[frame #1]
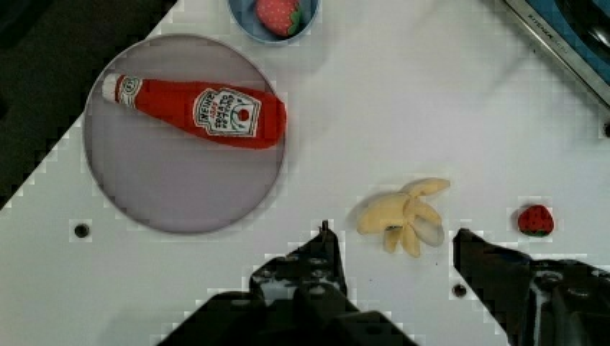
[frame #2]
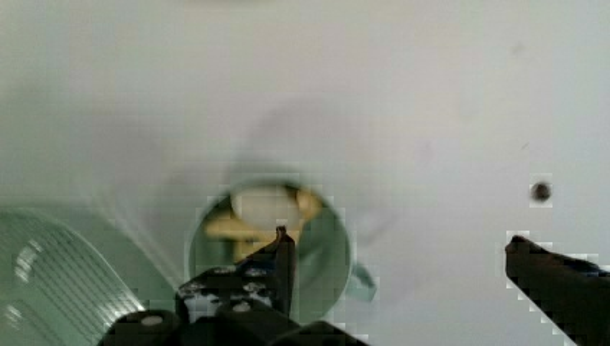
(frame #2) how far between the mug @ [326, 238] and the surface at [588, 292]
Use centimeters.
They're about 24.6 centimetres apart.
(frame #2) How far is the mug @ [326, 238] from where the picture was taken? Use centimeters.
Depth: 35.8 centimetres.
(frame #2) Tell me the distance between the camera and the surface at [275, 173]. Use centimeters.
37.0 centimetres.
